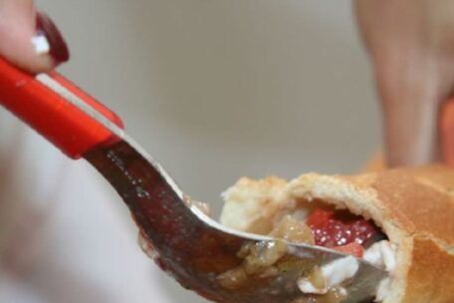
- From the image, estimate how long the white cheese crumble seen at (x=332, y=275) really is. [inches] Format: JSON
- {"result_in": 0.7}
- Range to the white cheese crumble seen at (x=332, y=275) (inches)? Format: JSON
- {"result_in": 15.4}
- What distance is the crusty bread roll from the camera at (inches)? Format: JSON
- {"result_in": 16.2}
